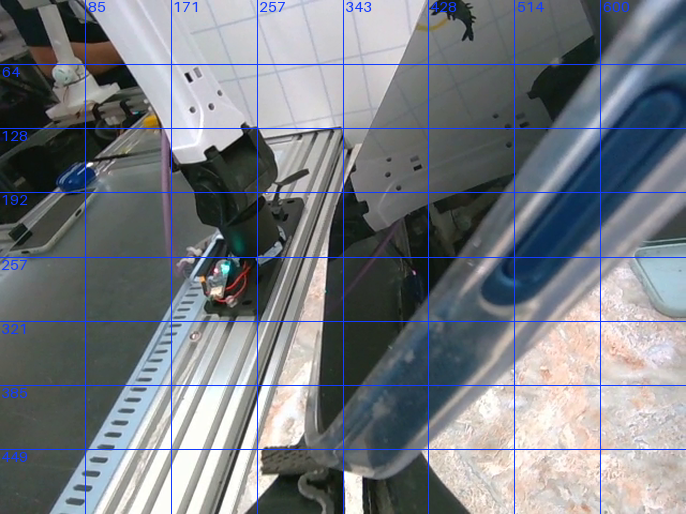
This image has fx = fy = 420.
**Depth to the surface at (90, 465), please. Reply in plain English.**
The camera is 349 millimeters from the surface at (90, 465).

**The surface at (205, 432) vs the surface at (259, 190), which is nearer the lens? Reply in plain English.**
Going with the surface at (205, 432).

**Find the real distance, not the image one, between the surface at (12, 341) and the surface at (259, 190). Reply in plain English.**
My estimate is 365 millimeters.

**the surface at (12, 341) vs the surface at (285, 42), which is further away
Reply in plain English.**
The surface at (285, 42), by depth.

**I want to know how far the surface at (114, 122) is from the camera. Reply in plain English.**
Maybe 1159 millimeters.

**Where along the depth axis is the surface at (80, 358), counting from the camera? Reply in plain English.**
That's 450 millimeters.

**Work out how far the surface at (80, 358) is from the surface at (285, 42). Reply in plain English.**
The distance is about 516 millimeters.

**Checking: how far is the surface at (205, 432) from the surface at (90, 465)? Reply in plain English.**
~102 millimeters

